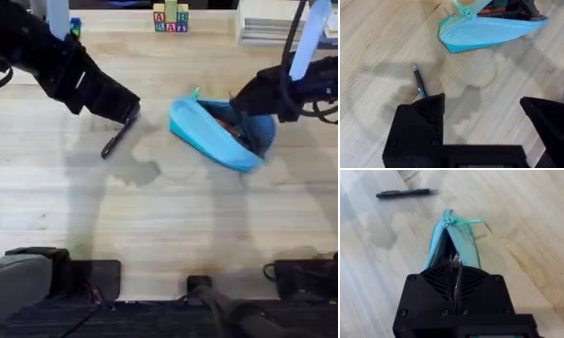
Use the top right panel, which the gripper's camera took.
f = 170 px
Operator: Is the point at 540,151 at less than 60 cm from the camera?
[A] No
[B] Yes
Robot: B
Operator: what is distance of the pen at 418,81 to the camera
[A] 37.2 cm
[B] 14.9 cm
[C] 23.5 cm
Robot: A
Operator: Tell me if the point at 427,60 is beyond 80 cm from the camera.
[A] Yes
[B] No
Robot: B
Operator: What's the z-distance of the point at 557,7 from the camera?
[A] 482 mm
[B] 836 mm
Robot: A
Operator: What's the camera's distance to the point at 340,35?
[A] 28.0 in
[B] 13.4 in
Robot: B
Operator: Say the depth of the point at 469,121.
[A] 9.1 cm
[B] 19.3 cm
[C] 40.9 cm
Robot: C
